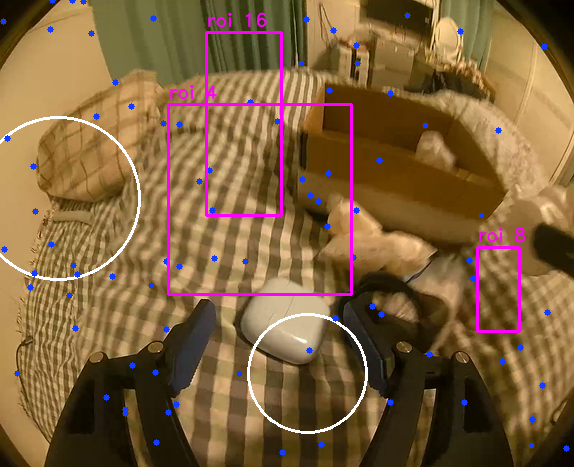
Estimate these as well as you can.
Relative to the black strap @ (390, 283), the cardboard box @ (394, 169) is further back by 3.4 cm.
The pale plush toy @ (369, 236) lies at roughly 15.4 cm from the camera.
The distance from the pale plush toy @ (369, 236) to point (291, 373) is 10.8 cm.
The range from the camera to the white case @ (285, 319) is 11.7 cm.
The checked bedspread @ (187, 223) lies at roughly 16.9 cm from the camera.
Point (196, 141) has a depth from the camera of 23.5 cm.
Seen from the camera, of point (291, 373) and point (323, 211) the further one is point (323, 211).
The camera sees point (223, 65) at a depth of 156.9 cm.
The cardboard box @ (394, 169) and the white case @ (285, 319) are 14.1 cm apart.
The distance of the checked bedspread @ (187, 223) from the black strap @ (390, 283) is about 15.6 cm.
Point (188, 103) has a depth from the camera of 26.6 cm.
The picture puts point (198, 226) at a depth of 17.0 cm.
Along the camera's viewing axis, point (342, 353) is 12.6 cm out.
